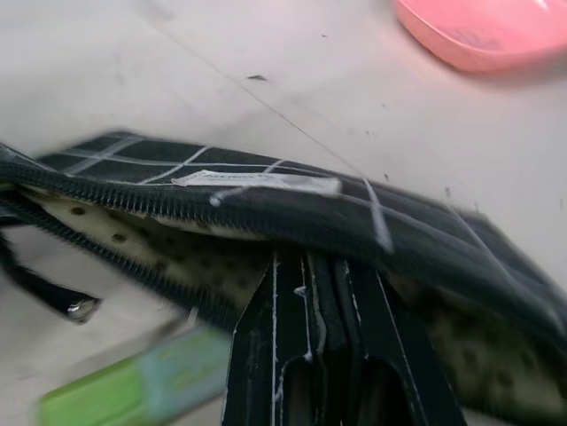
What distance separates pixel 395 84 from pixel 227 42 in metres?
0.135

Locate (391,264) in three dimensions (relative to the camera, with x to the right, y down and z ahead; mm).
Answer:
(22, 10, 70)

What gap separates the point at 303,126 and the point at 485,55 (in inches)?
5.24

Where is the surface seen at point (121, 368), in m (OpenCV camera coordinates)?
(-0.059, 0.059, 0.131)

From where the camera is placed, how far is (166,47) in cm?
26.7

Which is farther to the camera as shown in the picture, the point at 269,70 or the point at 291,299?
the point at 269,70

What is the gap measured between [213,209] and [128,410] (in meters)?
0.094

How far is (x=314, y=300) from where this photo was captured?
0.064 metres

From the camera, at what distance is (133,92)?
0.773ft

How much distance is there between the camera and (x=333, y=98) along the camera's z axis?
24.5 cm

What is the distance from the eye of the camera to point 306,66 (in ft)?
0.865

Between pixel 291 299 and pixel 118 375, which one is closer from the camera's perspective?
pixel 291 299

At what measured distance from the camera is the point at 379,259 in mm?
69

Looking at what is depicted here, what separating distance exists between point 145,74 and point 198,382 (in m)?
0.211

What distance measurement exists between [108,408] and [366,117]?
0.211m

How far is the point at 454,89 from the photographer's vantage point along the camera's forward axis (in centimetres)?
25.6

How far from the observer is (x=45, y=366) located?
14.0 cm

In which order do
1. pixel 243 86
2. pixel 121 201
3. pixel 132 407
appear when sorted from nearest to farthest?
pixel 121 201 → pixel 132 407 → pixel 243 86

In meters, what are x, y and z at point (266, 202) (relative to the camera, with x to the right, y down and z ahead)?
(-0.003, -0.002, 0.077)

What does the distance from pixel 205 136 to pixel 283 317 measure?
0.176 meters

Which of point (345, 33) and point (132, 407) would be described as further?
point (345, 33)

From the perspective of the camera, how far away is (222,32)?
0.283 meters

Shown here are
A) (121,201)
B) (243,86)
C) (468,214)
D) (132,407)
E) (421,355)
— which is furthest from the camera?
(243,86)
